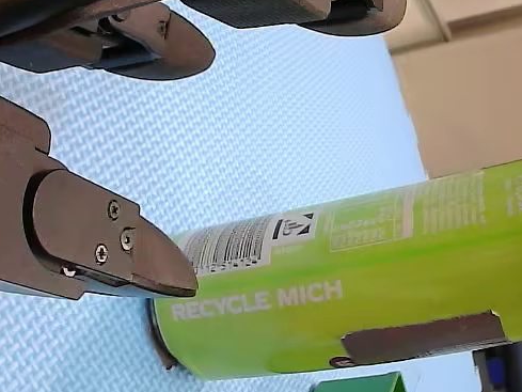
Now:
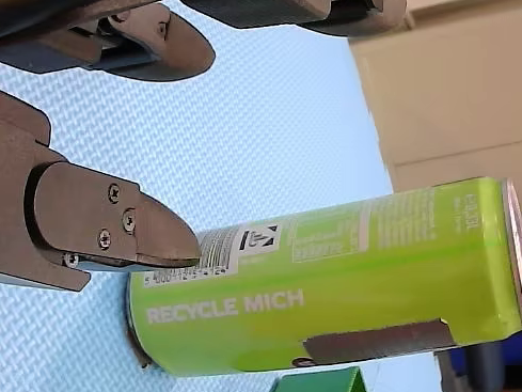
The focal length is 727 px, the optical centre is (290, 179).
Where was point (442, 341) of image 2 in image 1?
[492, 336]
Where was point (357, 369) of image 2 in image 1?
[397, 374]
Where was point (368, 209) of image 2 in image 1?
[412, 194]
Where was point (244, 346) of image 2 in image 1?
[277, 344]
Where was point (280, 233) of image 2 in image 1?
[316, 220]
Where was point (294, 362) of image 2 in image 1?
[331, 362]
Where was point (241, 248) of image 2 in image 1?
[275, 237]
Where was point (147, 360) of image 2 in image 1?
[173, 361]
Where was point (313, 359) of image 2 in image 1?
[352, 358]
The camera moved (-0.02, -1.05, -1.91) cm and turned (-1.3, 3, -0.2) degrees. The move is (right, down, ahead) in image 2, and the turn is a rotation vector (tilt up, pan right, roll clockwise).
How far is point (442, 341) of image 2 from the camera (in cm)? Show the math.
Match in image 1: (492, 336)
Lens distortion: too large to triangulate
Estimated depth ~ 22.7 cm
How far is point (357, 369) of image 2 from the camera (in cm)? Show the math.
Match in image 1: (397, 374)
Lens distortion: too large to triangulate
Estimated depth ~ 36.0 cm
